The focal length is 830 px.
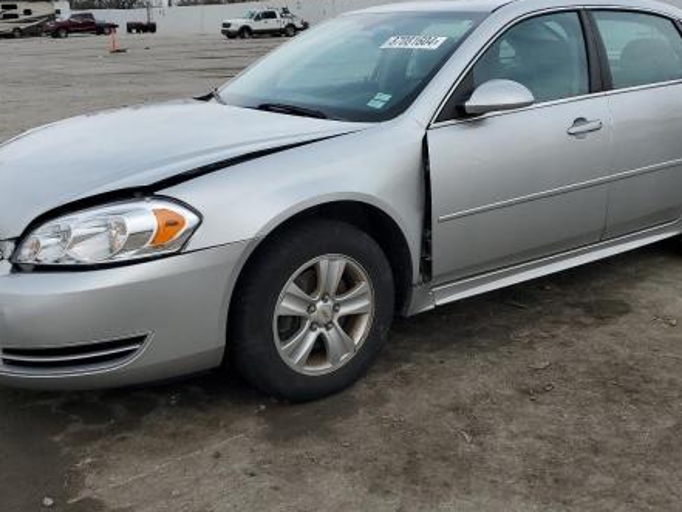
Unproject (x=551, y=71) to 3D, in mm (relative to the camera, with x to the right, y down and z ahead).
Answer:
(989, -865, 3845)

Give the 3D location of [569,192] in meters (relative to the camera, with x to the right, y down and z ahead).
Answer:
(1.06, -0.29, 3.81)

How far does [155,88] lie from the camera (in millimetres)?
16388

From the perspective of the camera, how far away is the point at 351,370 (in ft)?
10.8

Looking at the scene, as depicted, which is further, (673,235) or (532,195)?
(673,235)

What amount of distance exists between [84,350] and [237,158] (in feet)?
2.77

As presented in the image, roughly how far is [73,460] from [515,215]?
2.03 m

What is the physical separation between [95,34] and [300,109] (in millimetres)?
61970

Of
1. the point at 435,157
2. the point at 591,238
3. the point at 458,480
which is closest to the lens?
the point at 458,480

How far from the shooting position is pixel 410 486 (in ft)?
8.87

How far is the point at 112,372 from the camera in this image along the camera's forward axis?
2.81m

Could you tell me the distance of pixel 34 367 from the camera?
2.80 meters

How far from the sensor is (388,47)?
12.6 ft

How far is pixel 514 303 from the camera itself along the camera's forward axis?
14.0 ft

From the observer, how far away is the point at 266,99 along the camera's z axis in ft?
12.8

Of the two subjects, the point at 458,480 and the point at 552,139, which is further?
the point at 552,139

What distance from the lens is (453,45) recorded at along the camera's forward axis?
11.8 feet

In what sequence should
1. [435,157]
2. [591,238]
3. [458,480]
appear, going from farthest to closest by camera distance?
[591,238] > [435,157] > [458,480]

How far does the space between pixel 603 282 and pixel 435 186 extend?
1.65 meters

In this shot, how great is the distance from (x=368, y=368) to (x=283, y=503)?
3.14 ft

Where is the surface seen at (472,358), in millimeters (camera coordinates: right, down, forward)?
(573, 444, 3632)

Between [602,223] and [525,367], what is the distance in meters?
0.96

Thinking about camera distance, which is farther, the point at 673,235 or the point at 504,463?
the point at 673,235
